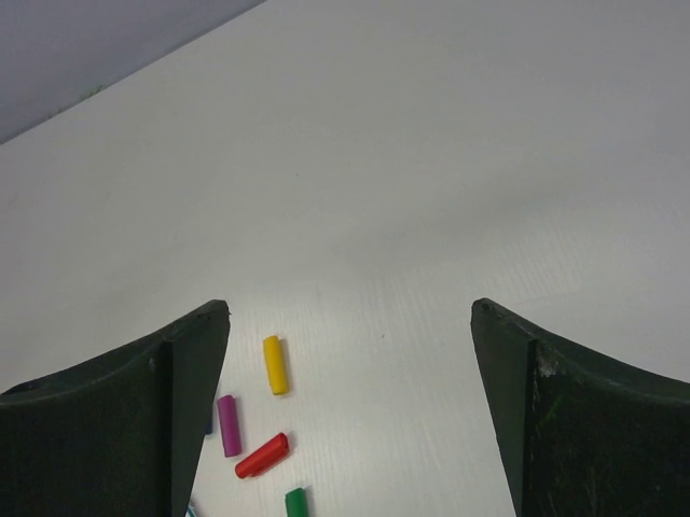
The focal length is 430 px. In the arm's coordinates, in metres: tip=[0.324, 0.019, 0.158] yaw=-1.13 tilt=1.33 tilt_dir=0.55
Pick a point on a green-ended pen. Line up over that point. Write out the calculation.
Green-ended pen: at (295, 500)
Spot straight below the gripper: (437, 370)
Error right in the picture ≈ -0.095 m
Error up in the picture ≈ -0.077 m
Picture right, in the arm's axes = (cos(yaw), sin(yaw)) = (cos(-1.13), sin(-1.13)) = (0.427, -0.904)
Picture up, in the arm's axes = (-sin(yaw), cos(yaw)) = (0.904, 0.427)
Move = error right × picture right + error up × picture up = -0.095 × (0.427, -0.904) + (-0.077) × (0.904, 0.427) = (-0.110, 0.053) m
Target = tip + move = (0.324, 0.019) + (-0.110, 0.053) = (0.214, 0.072) m
Length of the move = √((-0.110)² + 0.053²) = 0.122 m
Lined up to begin with (within 0.02 m)? 0.122 ≥ 0.02, so no
